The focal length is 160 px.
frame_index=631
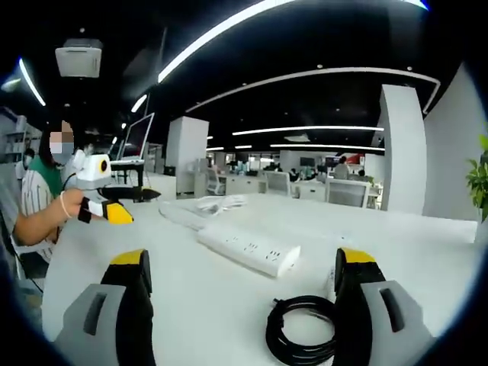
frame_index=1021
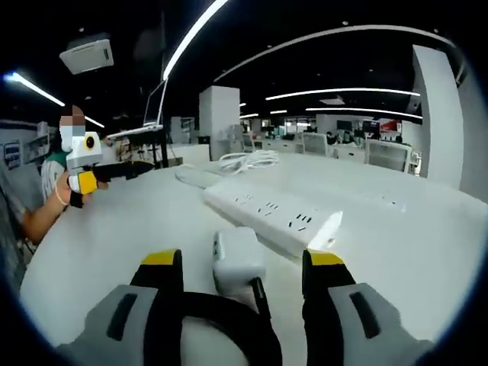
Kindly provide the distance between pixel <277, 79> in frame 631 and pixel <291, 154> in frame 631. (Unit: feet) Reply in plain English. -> Estimated: 10ft.
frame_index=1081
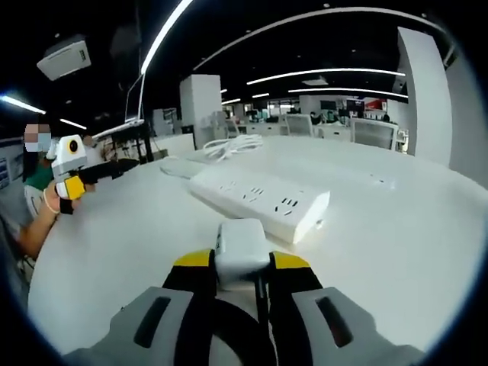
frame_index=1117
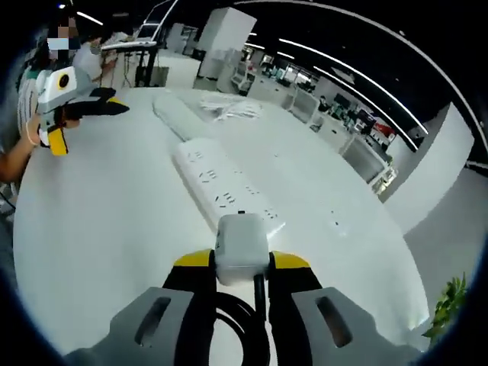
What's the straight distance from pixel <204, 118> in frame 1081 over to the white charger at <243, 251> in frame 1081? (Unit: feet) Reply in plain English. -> About 16ft, straight-line.
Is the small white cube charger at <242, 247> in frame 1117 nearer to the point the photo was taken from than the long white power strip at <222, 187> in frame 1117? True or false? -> true
